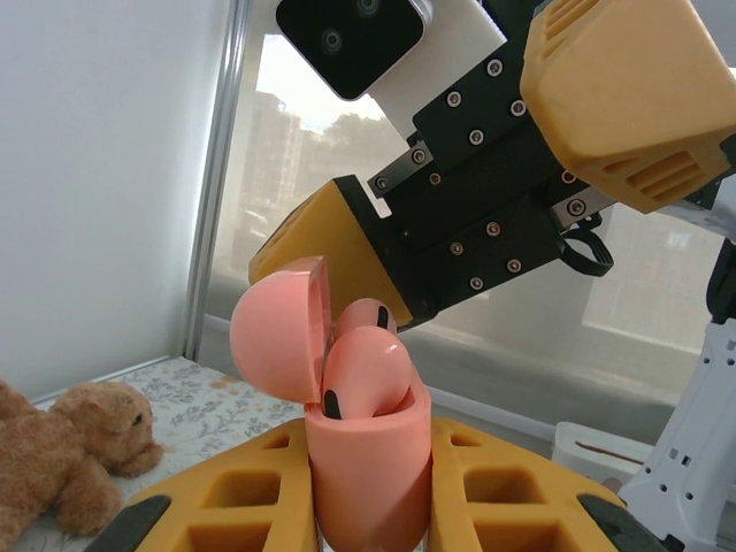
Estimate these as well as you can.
The coral-pink charging case seen at (368, 484) or the spot at (462, 363): which one is farther away from the camera?
the spot at (462, 363)

Check which of the spot at (144, 467) and the spot at (178, 227) is farther from the camera.
the spot at (178, 227)

Which is the closer of the two, the spot at (153, 431) or the spot at (566, 354)?
the spot at (153, 431)

How far into the scene is the spot at (369, 237), counting from the camera? Report lengths in centimeters.
16.3 cm

Find the depth of the spot at (391, 492). Report lengths in centimeters.
6.7 cm

If I drew a straight line from the coral-pink charging case seen at (368, 484) to the spot at (178, 227), how long would it be? Report lengths in centimeters.
90.2 cm

